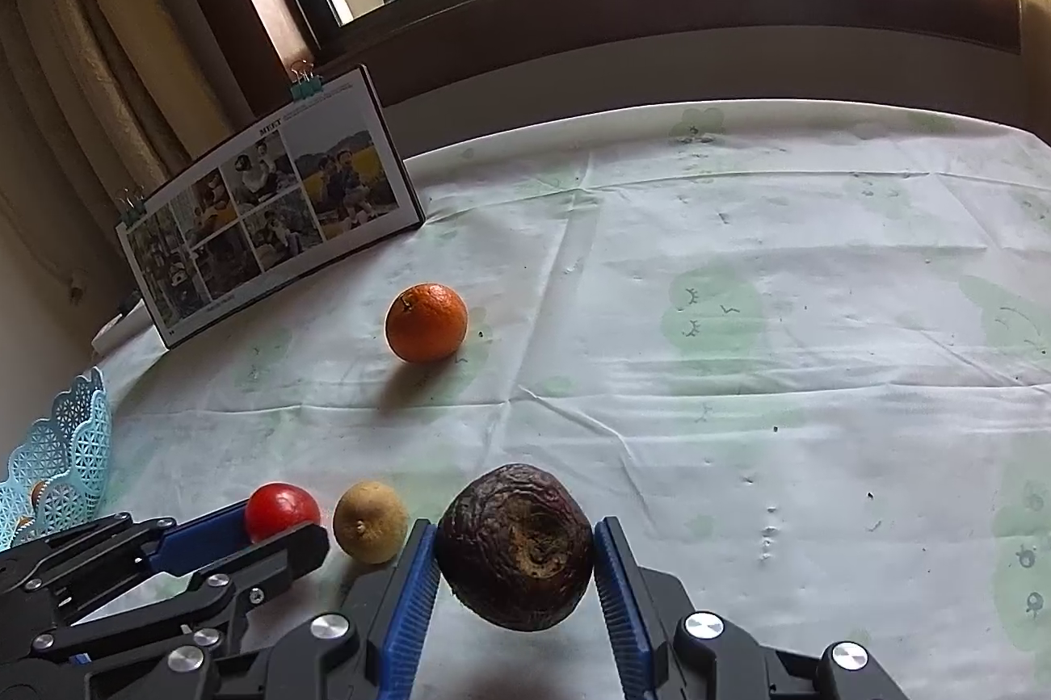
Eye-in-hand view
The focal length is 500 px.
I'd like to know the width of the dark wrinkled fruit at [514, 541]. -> ~3.6cm.
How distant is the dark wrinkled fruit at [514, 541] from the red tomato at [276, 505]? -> ~9.9cm.
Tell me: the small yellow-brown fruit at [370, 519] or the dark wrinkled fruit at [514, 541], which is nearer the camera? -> The dark wrinkled fruit.
